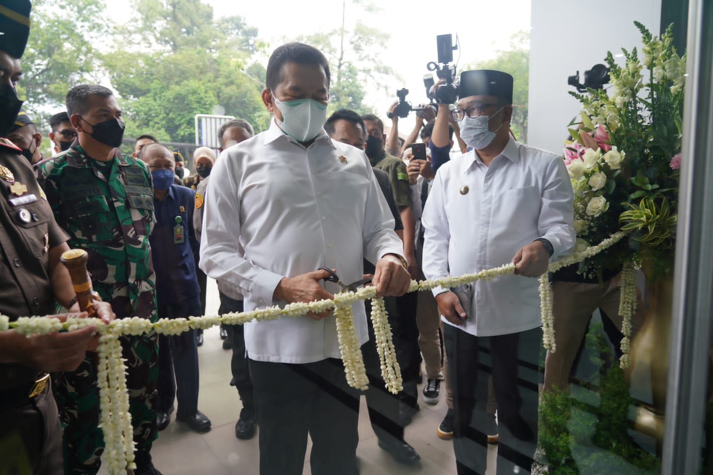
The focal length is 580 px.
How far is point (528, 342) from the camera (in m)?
2.25
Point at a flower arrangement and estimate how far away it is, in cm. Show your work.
Location: (631, 156)
Endpoints: (618, 268), (644, 26)
Span in the image = sqrt((644 - 618)^2 + (268 - 26)^2) = 243 px
Actual span ≈ 98.8 cm
Distance from the camera = focal length * actual span / span in the image = 580 * 98.8 / 243 = 235.8 cm
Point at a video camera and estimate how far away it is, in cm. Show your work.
Location: (444, 71)
Endpoints: (444, 35), (444, 103)
Span in the image = 103 - 35 = 68 px
Actual span ≈ 28.0 cm
Distance from the camera = focal length * actual span / span in the image = 580 * 28.0 / 68 = 238.8 cm
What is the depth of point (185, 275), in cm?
277.1
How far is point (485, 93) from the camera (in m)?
2.19
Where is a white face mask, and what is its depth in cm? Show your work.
Location: (301, 118)
Endpoints: (274, 104), (324, 124)
Span in the image = sqrt((324 - 274)^2 + (124 - 104)^2) = 54 px
Actual span ≈ 16.7 cm
Distance from the camera = focal length * actual span / span in the image = 580 * 16.7 / 54 = 179.4 cm
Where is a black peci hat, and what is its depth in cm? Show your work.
Location: (486, 84)
Endpoints: (460, 81), (512, 87)
Span in the image = sqrt((512 - 460)^2 + (87 - 81)^2) = 52 px
Actual span ≈ 19.7 cm
Distance from the camera = focal length * actual span / span in the image = 580 * 19.7 / 52 = 219.7 cm
